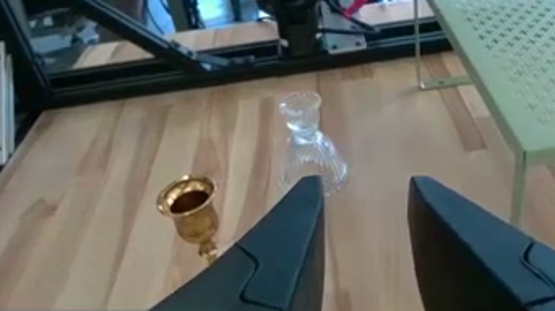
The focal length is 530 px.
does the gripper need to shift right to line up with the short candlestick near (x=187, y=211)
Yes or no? no
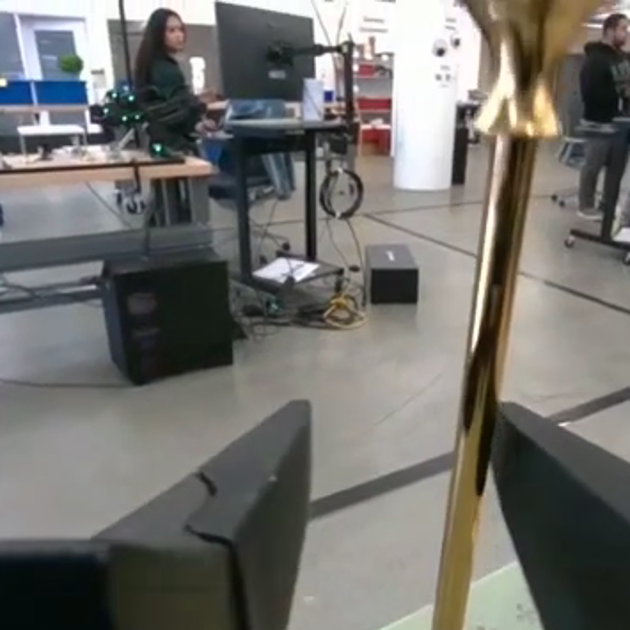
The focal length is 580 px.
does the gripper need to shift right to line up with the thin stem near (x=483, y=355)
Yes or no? yes
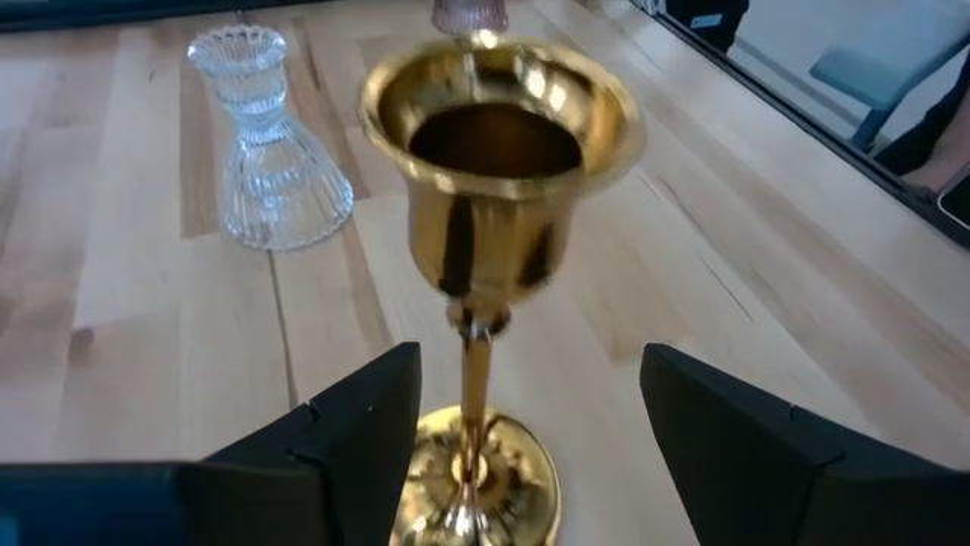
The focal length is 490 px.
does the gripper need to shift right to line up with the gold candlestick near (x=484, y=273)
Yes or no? no
